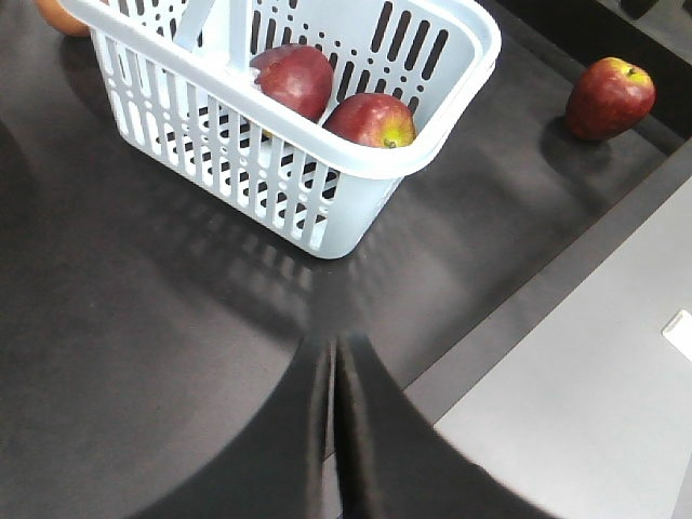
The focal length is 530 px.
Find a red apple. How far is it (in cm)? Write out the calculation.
Pixel: (296, 75)
Edges: (260, 54), (330, 93)
Size in the image = sqrt((330 - 260)**2 + (93 - 54)**2) = 80 px
Physical size ~ 6.5 cm
Depth = focal length * physical size / size in the image = 530 * 6.5 / 80 = 43.1 cm
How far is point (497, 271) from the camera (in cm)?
44.5
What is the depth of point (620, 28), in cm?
60.3
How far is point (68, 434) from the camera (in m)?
0.313
